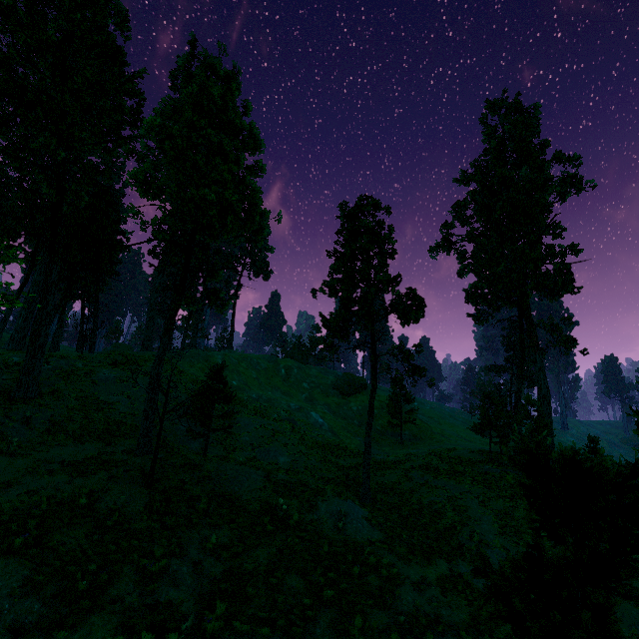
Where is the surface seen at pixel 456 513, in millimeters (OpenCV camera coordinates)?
(8809, 12460, 20500)

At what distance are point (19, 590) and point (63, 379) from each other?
20.4 metres

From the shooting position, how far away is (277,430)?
3125 cm

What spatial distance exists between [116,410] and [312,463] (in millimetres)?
16105

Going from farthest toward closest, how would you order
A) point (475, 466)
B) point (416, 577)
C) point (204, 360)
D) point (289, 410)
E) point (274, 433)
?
point (204, 360) → point (289, 410) → point (274, 433) → point (475, 466) → point (416, 577)

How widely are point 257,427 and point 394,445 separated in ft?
66.0

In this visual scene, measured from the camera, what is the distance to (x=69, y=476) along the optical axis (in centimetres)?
1229

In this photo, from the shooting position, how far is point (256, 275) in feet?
196

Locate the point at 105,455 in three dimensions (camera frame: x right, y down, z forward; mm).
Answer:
(-10531, 6702, 15711)

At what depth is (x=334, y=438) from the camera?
38.2m

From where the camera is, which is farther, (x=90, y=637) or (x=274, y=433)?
(x=274, y=433)

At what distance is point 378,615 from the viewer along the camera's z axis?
381 inches

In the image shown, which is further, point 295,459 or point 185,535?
point 295,459

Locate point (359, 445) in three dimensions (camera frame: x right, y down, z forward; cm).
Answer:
(490, 1532, 3875)

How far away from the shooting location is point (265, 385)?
151ft

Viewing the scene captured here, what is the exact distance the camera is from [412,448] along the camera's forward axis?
129 feet

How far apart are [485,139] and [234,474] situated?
4861 centimetres

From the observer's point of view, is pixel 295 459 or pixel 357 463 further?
pixel 357 463

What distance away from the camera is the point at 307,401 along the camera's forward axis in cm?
4778

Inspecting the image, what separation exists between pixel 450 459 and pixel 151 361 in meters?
29.8

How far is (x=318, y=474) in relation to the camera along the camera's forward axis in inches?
1053

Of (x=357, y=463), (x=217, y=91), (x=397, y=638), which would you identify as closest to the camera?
(x=397, y=638)

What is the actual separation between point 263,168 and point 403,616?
22206mm
